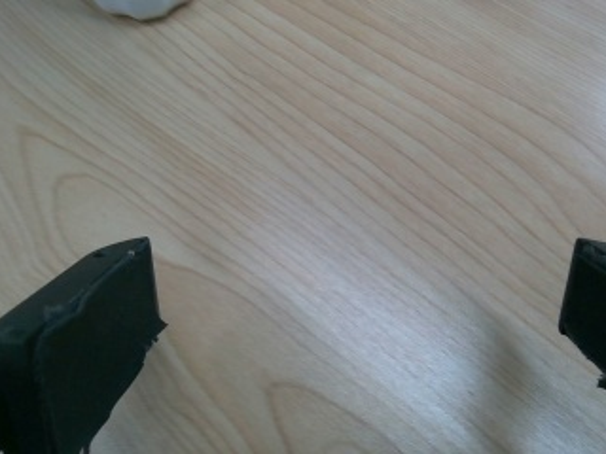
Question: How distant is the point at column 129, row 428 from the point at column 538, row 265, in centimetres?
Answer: 12.1 centimetres

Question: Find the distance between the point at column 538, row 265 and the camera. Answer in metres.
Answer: 0.119 metres

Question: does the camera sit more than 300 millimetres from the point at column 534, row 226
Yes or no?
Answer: no

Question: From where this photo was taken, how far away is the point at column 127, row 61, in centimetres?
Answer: 17.0 centimetres

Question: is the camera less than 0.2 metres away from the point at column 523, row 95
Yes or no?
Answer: yes

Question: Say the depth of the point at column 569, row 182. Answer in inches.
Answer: 5.2 inches

